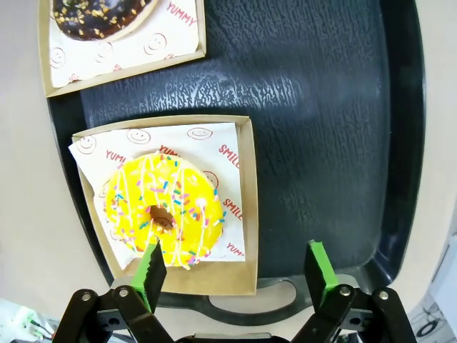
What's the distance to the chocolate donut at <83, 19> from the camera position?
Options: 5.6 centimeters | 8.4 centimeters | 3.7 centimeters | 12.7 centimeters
12.7 centimeters
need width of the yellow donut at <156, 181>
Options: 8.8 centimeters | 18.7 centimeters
8.8 centimeters
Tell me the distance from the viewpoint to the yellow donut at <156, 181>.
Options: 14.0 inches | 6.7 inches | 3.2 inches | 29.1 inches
6.7 inches
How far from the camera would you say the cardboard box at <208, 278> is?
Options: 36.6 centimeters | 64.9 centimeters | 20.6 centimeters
20.6 centimeters
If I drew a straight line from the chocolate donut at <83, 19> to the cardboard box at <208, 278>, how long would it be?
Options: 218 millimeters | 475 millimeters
218 millimeters
